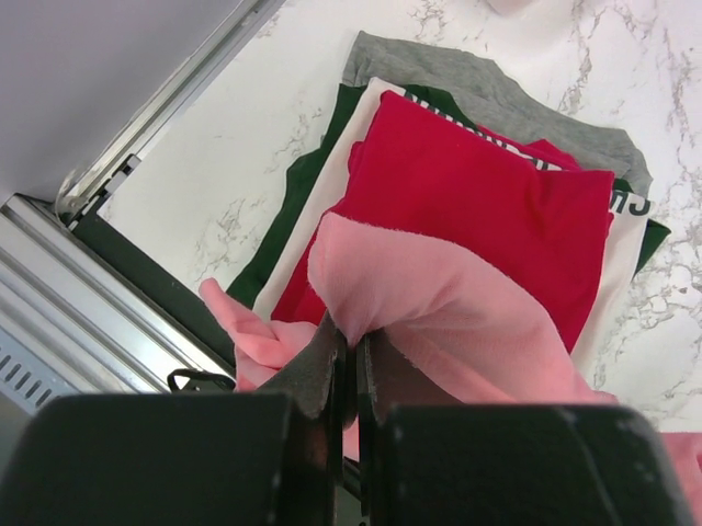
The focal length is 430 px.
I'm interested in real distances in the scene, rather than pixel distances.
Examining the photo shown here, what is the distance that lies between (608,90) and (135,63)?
42.9 centimetres

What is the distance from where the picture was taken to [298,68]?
0.383 meters

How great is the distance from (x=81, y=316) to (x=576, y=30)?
516mm

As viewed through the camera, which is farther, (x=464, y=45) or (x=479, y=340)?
(x=464, y=45)

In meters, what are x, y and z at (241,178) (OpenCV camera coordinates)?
(-0.101, -0.076, 0.375)

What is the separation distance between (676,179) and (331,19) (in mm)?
356

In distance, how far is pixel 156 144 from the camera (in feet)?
1.245

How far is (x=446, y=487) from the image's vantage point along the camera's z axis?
0.030 meters

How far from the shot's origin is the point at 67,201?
1.259ft

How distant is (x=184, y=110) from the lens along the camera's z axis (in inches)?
14.87

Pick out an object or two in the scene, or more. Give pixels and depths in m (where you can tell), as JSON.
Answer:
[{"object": "red t-shirt", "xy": [472, 197], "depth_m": 0.294}, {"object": "pink t-shirt", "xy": [439, 296]}, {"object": "white t-shirt", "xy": [620, 258], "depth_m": 0.316}, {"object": "dark green garment", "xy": [291, 208], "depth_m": 0.354}, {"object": "grey t-shirt", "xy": [494, 93], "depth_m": 0.383}]

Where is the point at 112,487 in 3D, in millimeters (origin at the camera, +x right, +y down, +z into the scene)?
(-17, 16, 30)

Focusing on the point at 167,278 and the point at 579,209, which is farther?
the point at 167,278

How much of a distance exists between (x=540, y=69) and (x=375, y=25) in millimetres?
159

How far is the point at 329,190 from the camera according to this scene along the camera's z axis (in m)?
0.312

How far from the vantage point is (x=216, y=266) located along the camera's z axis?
0.370 m

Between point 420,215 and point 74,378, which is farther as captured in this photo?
point 74,378

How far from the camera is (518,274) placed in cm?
28.7
